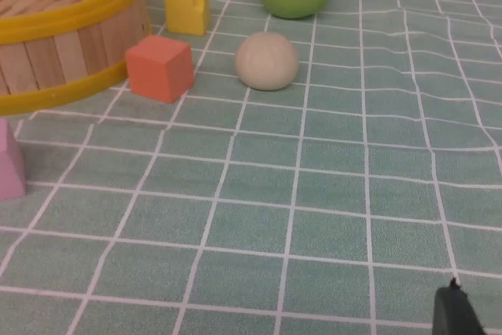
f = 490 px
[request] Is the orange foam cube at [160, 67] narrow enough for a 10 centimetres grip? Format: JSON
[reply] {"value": true}
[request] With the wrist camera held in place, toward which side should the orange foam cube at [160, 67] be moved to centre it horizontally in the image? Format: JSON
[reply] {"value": "right"}
